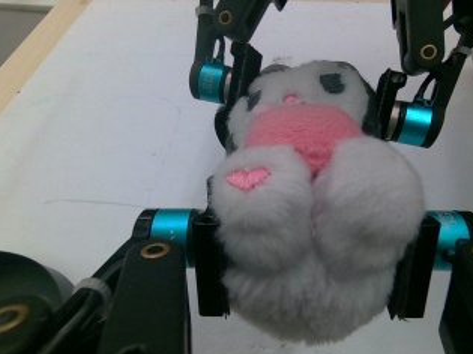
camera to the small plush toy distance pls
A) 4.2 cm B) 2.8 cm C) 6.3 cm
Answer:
C
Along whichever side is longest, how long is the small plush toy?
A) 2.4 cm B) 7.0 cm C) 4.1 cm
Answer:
B
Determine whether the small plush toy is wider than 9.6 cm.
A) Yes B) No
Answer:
B
